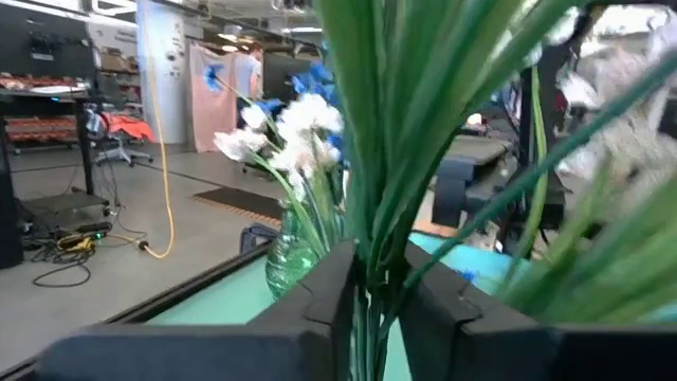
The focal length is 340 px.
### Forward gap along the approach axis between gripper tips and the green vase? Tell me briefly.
Around 28.1cm to go.

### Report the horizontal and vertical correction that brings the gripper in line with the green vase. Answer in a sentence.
Move 7.3cm left and 17.2cm down to align with the green vase.

